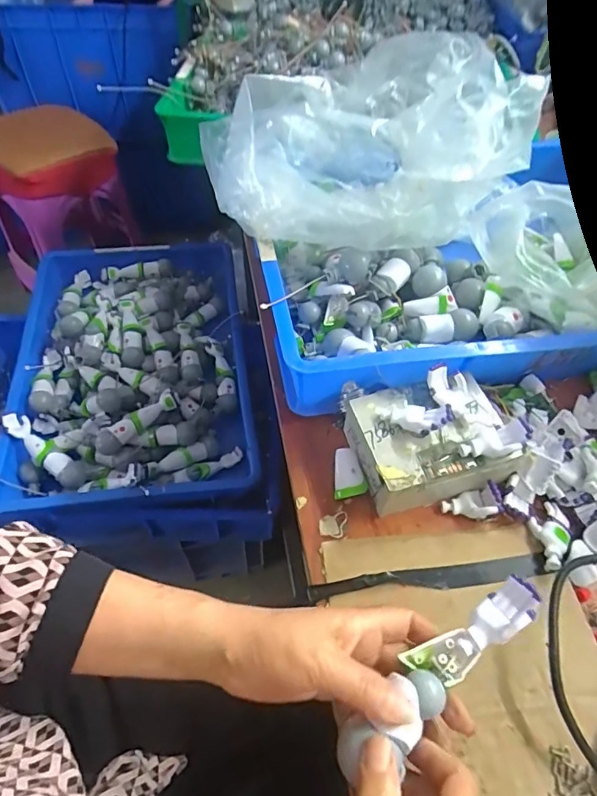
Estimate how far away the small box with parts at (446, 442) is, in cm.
41.6
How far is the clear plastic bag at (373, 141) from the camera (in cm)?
50.8
